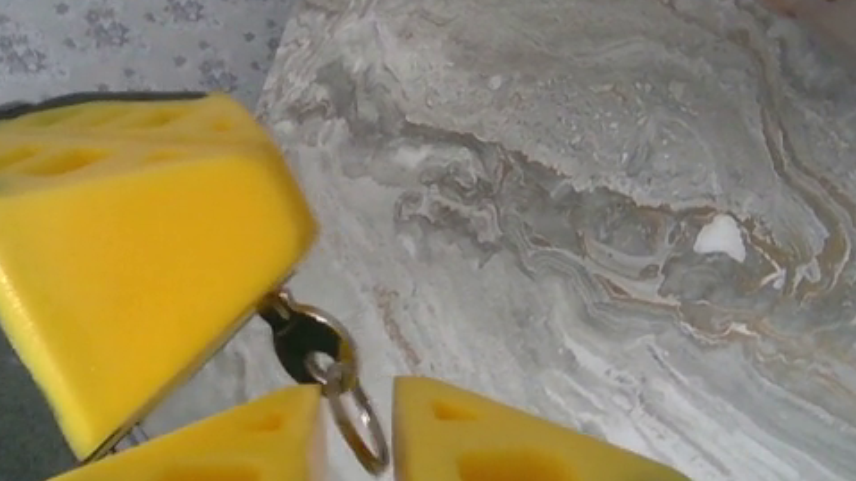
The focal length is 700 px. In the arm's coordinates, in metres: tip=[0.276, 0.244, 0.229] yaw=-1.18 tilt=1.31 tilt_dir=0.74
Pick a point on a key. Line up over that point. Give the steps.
Key: pixel (295, 338)
Going straight down, the gripper lands at: (358, 413)
Error right in the picture ≈ -0.003 m
Error up in the picture ≈ 0.010 m
Picture right, in the arm's axes = (cos(yaw), sin(yaw)) = (cos(-1.18), sin(-1.18)) = (0.381, -0.925)
Picture up, in the arm's axes = (-sin(yaw), cos(yaw)) = (0.925, 0.381)
Move = error right · picture right + error up · picture up = -0.003 · (0.381, -0.925) + 0.010 · (0.925, 0.381) = (0.008, 0.007) m
Target = tip + move = (0.276, 0.244) + (0.008, 0.007) = (0.284, 0.251) m
Length of the move = √(0.008² + 0.007²) = 0.011 m
Lined up before the move (within 0.02 m)? 0.011 < 0.02, so yes
